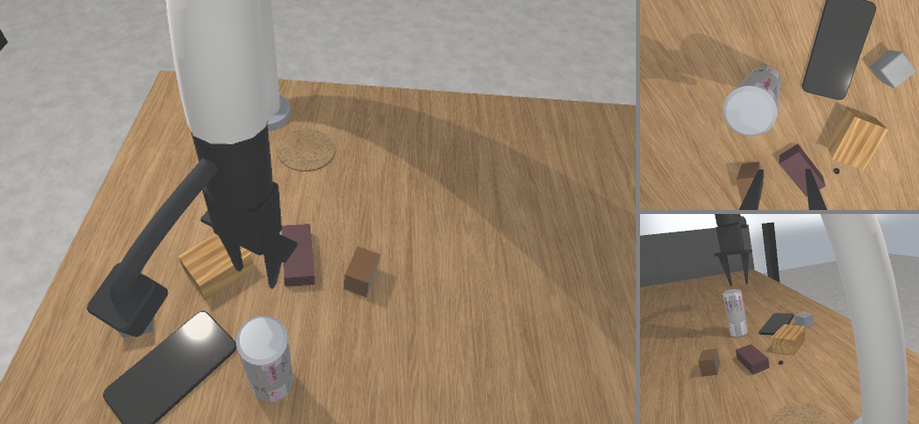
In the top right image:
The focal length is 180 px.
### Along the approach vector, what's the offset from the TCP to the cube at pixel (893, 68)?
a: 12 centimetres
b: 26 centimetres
a

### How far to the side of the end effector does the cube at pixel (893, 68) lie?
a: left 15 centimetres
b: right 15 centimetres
b

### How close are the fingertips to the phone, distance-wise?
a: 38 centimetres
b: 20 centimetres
b

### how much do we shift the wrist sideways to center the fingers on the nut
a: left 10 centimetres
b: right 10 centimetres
b

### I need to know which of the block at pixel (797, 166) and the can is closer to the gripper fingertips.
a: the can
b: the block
a

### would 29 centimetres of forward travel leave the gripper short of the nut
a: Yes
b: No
b

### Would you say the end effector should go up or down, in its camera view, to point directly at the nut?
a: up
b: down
b

